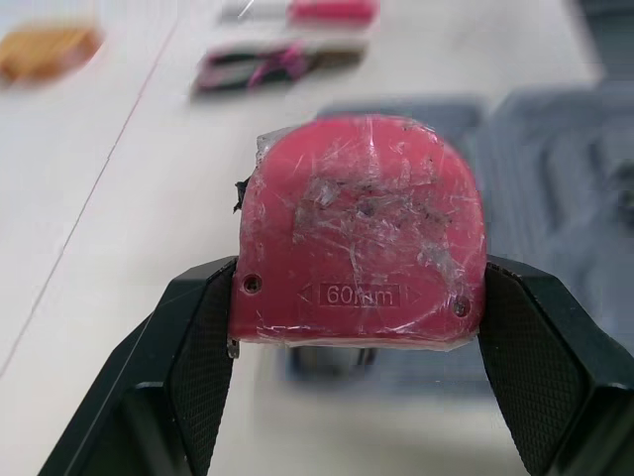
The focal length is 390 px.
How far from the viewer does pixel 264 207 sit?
0.303 ft

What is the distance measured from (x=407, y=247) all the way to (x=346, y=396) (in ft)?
0.391

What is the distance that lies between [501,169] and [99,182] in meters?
0.304

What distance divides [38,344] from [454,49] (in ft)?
1.239

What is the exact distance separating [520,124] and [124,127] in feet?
1.068

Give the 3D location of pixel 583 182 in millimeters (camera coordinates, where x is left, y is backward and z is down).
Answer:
(-153, -221, -31)

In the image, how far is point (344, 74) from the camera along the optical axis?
0.329 m

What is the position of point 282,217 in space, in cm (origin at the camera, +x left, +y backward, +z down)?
(0.8, -9.1, -0.5)

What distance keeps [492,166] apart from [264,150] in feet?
0.582

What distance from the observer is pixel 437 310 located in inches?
3.31

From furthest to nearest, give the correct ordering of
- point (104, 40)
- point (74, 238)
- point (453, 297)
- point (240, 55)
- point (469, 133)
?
point (104, 40), point (240, 55), point (74, 238), point (469, 133), point (453, 297)

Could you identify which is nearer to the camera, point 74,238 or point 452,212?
point 452,212

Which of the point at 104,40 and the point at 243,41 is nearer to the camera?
the point at 243,41

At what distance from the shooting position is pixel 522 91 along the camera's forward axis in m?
0.280

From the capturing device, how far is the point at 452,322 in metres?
0.084

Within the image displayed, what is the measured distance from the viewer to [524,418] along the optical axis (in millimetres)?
73

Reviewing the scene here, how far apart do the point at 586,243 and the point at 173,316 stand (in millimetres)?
217

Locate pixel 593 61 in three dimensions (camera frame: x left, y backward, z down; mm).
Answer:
(-203, -283, -129)

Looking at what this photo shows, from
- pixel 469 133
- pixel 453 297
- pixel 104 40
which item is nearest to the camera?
pixel 453 297

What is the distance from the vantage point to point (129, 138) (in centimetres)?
34.3

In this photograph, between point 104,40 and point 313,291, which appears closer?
point 313,291

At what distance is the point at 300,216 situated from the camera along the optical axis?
9.1 centimetres

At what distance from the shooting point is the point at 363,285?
0.283ft
